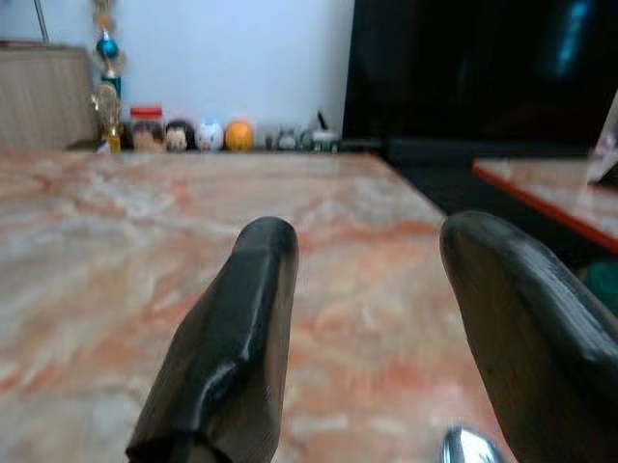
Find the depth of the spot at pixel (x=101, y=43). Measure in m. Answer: 1.229
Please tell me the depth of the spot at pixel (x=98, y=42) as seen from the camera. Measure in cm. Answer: 123.4
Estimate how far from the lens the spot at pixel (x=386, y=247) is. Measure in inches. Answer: 17.7
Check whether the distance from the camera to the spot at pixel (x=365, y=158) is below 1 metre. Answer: Yes
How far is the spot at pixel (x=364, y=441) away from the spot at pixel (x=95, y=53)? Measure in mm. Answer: 1427
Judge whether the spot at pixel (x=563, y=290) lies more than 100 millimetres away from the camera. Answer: No
